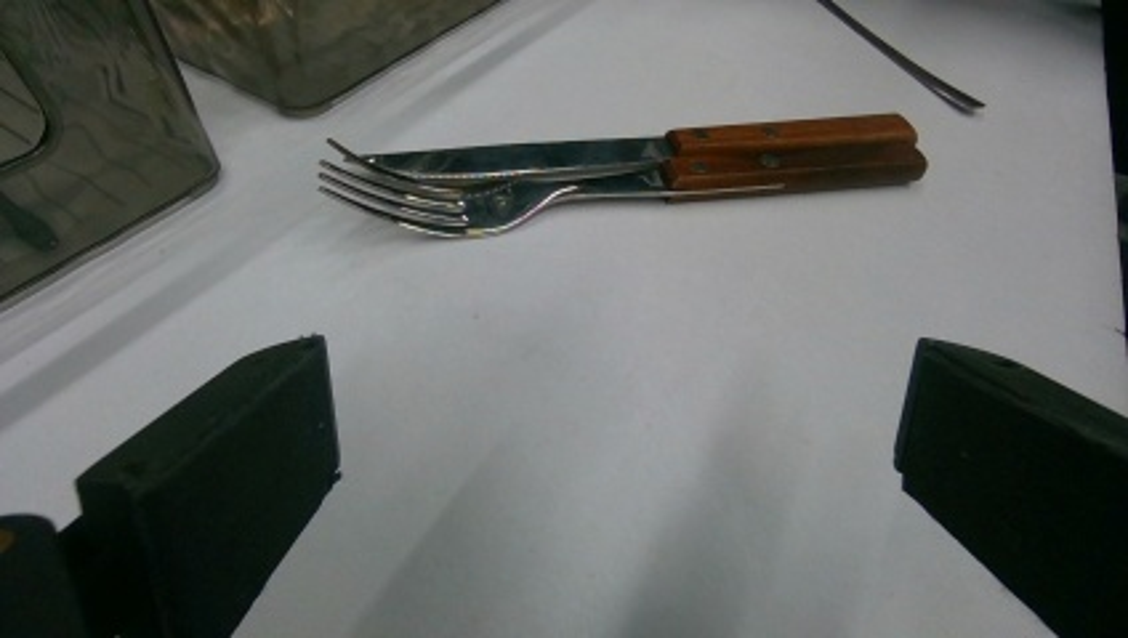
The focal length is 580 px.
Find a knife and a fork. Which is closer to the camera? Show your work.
Knife: pixel (828, 139), depth: about 20.1 cm
Fork: pixel (440, 211), depth: about 17.5 cm
Depths: 17.5 < 20.1
Closer: fork
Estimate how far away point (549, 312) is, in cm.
16.0
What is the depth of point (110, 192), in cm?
15.1
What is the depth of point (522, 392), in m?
0.14
